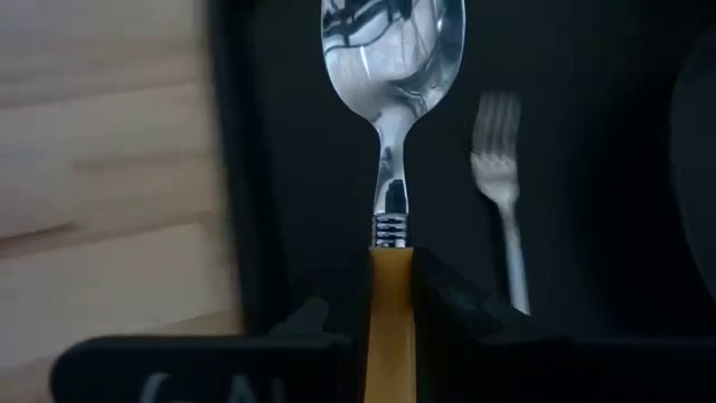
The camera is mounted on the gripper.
How far back from the lens is the orange-handled spoon near (391, 67)? Give it in cm. Answer: approximately 10.9 cm
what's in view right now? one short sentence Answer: A metal spoon, a fork, a dark tray-like surface, part of a dark rounded object, a light wooden surface and the black gripper.
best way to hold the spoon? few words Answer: Grip it firmly by the handle.
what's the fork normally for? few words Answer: Spearing and eating food.
